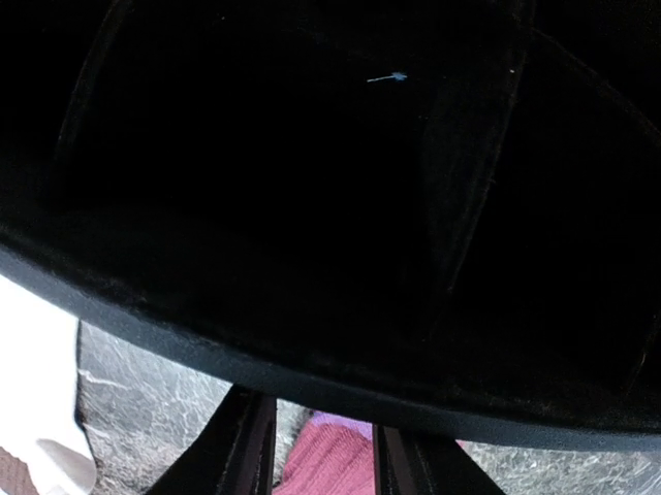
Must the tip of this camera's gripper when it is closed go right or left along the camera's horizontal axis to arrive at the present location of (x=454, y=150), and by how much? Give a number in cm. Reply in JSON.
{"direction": "right", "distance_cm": 3.0}

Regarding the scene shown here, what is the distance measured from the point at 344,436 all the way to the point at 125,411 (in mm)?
96

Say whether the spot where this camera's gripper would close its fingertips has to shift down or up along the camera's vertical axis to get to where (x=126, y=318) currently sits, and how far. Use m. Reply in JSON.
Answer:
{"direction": "up", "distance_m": 0.019}

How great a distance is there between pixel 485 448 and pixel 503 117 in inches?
5.99

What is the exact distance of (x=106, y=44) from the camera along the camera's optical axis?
0.203 feet

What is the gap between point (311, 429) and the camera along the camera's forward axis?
0.397ft

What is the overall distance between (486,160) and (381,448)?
6.5 centimetres

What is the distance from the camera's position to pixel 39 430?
0.410ft

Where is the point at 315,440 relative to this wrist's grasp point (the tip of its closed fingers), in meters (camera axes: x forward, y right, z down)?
(0.042, -0.003, 0.044)

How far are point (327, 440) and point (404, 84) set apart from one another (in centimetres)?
12.8

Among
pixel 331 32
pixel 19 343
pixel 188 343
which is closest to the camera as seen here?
pixel 188 343

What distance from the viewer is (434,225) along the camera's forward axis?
77 mm

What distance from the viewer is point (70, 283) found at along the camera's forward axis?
47mm

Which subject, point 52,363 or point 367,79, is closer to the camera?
point 367,79

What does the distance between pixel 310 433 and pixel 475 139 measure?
0.114 metres

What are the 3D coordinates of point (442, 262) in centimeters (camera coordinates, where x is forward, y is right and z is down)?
(6.6, 2.4, 0.3)

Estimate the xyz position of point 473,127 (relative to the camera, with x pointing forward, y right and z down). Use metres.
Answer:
(0.070, 0.034, -0.027)

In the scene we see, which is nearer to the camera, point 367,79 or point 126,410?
point 367,79

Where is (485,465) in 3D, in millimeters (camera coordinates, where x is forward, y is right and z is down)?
(142, 83, 110)

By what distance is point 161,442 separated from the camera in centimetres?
13.2

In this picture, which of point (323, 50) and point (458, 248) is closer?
point (458, 248)

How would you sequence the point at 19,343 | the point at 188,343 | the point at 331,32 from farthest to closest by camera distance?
the point at 19,343 > the point at 331,32 > the point at 188,343

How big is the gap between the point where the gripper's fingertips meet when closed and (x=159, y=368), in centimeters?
8.2

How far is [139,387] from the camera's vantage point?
5.01 inches

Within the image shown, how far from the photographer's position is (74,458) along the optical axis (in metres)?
0.125

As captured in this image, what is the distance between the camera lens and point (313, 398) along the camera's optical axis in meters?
0.054

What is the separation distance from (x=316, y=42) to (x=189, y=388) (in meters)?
0.133
